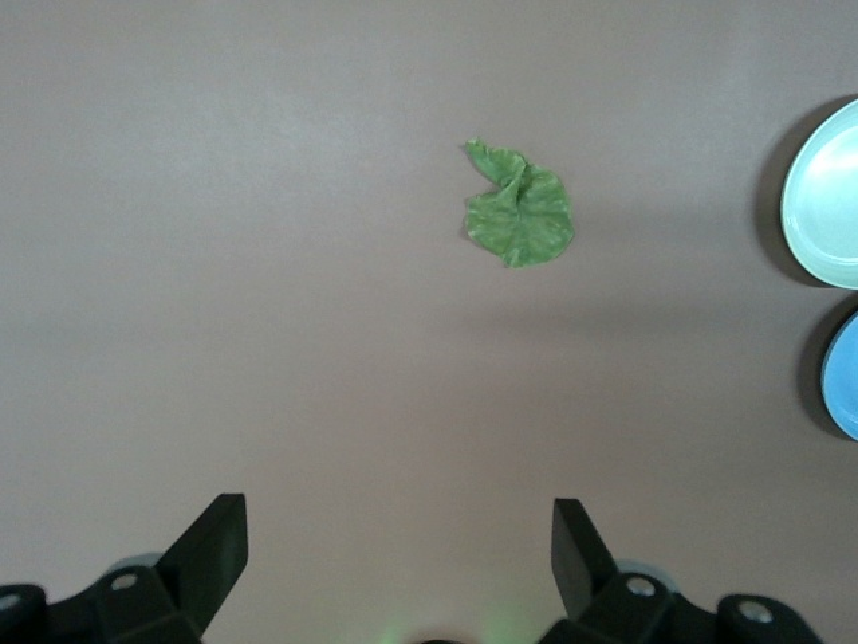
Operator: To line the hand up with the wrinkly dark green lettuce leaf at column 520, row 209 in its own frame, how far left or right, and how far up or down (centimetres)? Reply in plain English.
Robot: Aligning the claw with the wrinkly dark green lettuce leaf at column 520, row 209 in the gripper frame takes 10.2 cm to the right and 15.2 cm up.
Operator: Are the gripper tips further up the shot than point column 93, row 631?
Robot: Yes.
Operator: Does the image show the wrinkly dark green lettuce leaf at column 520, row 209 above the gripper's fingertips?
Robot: Yes.
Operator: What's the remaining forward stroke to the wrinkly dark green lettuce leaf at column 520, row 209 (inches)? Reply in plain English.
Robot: In the pointing direction, the distance still to close between the jaws and the wrinkly dark green lettuce leaf at column 520, row 209 is 15.8 in.
